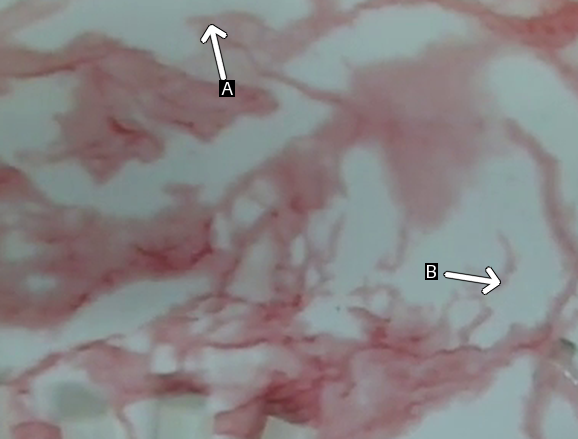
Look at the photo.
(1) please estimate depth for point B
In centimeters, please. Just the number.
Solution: 20.7
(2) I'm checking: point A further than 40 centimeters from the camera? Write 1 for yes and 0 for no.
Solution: 0
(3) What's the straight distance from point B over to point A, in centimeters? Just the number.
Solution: 12.3
